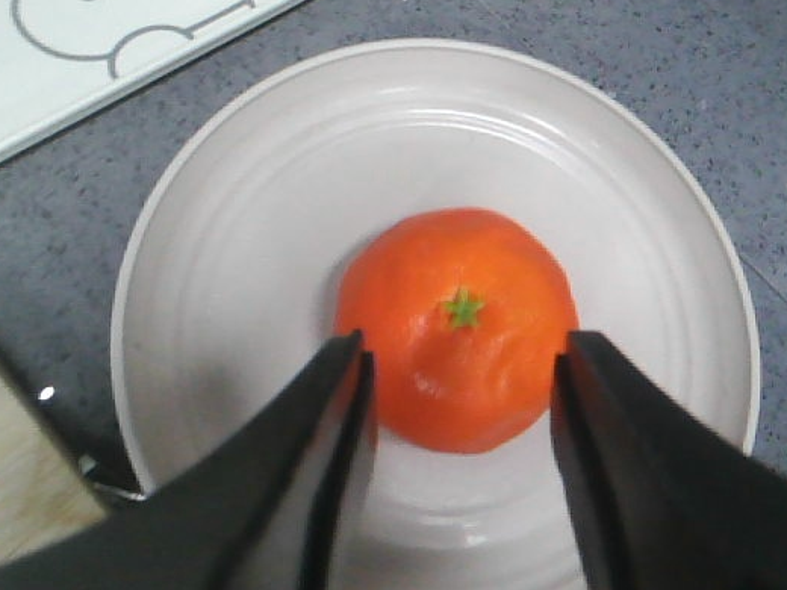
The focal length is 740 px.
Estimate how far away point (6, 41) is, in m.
0.254
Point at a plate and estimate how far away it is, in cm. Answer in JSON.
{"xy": [371, 135], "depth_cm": 26.7}
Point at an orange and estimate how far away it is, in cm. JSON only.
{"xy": [459, 301], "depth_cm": 19.3}
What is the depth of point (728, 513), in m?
0.067
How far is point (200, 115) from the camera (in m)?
0.263
